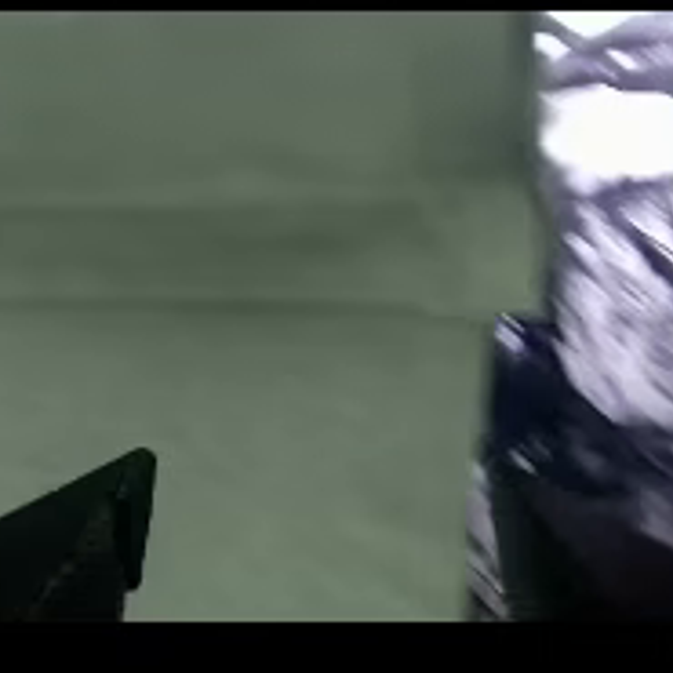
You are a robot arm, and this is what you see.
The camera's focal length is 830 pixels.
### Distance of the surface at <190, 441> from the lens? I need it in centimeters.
Estimated at 31.2 centimeters.

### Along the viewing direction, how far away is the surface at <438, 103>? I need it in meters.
Around 0.229 meters.

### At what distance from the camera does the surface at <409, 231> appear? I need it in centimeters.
Depth: 24.8 centimeters.

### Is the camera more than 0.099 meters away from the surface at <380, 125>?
yes

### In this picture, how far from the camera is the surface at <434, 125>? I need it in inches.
It's about 9.1 inches away.

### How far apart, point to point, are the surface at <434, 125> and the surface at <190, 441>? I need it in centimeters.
I get 15.0 centimeters.

